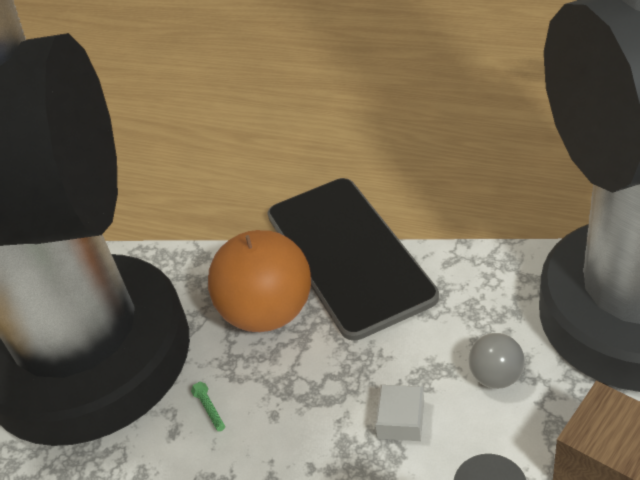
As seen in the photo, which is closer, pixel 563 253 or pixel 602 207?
pixel 602 207

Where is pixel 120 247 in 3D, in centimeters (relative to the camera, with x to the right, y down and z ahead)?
(-15.7, 0.6, 67.1)

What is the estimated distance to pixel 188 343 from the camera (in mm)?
583

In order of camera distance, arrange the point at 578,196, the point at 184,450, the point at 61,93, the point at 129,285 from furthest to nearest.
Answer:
the point at 578,196
the point at 129,285
the point at 184,450
the point at 61,93

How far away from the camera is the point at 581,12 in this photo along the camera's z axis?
15.70 inches

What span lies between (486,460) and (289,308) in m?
0.23

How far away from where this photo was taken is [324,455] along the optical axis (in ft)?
1.68

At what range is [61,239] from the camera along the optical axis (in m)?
0.46

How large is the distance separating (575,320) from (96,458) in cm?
30.8

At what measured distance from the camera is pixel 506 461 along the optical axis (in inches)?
13.93

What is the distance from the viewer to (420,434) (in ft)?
1.66

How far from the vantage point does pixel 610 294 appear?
0.51m

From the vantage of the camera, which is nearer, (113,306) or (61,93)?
(61,93)

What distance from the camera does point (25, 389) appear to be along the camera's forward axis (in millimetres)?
536

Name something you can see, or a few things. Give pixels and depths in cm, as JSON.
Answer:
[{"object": "bolt", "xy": [208, 405], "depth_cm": 54.2}, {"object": "block", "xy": [400, 412], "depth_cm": 50.6}]

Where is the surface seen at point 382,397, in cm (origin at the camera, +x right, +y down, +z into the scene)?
(3.8, 9.5, 51.6)

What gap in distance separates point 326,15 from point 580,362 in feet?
1.65

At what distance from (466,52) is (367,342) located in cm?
35.5
